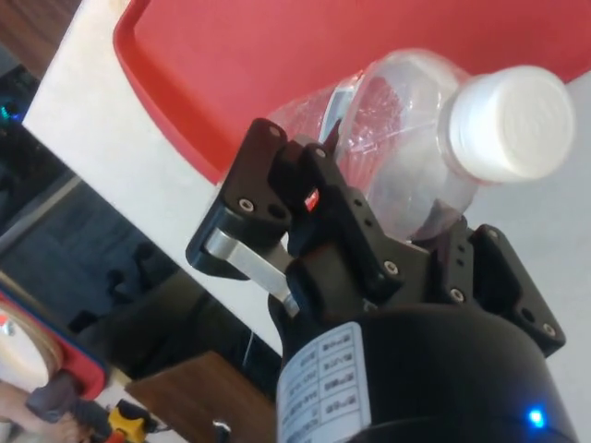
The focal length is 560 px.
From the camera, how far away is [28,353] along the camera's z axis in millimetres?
1207

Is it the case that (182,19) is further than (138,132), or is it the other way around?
(138,132)

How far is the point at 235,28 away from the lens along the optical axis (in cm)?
47.1

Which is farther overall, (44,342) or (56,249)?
(56,249)

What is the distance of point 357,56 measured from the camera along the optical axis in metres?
0.437

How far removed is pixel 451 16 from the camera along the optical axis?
0.386 metres

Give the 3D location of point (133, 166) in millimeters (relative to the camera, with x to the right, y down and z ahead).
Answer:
(-188, -75, 649)

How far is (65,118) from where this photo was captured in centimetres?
64.3

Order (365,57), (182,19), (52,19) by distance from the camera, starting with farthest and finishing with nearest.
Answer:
(52,19) → (182,19) → (365,57)

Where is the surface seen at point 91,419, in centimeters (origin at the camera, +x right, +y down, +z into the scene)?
(-52.5, 48.2, 145.1)

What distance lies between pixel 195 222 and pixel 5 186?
0.912 m

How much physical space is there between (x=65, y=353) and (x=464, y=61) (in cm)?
111.4

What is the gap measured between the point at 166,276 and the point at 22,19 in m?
1.814

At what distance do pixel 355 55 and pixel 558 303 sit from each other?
0.295 metres

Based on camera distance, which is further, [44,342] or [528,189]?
[44,342]

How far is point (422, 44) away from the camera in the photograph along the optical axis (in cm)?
40.7

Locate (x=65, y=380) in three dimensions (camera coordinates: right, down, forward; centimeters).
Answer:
(-52.4, 33.7, 127.9)

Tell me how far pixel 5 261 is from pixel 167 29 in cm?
275.4

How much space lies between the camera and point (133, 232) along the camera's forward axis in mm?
2250

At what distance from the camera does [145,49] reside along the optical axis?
52.5 centimetres

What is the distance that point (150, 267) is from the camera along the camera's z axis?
2.359 metres

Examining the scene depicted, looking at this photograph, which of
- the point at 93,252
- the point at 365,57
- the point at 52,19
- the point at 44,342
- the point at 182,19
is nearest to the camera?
the point at 365,57

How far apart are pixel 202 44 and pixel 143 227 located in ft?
0.973
